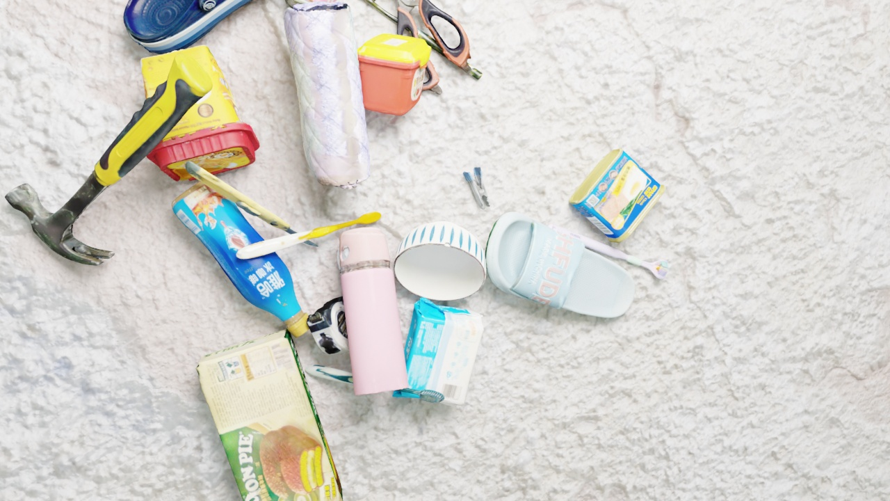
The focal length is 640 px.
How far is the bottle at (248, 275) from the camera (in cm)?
77.8
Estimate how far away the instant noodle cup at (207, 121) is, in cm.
73.3
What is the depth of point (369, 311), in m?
0.750
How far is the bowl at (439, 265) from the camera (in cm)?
81.3
